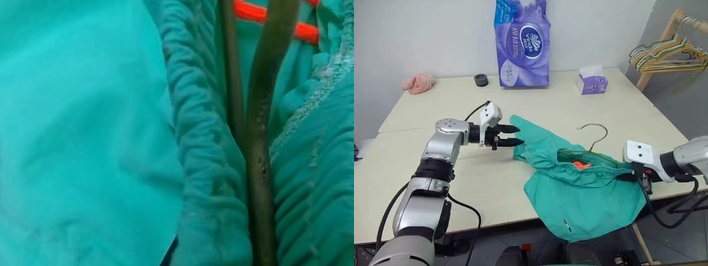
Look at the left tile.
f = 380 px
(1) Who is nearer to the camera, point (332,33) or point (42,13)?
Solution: point (332,33)
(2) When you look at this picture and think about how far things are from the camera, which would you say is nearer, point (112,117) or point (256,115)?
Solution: point (256,115)
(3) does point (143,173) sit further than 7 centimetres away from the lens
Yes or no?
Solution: Yes.
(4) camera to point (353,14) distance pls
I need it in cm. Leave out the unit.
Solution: 11.8
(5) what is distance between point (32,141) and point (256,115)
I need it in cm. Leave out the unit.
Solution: 8.1
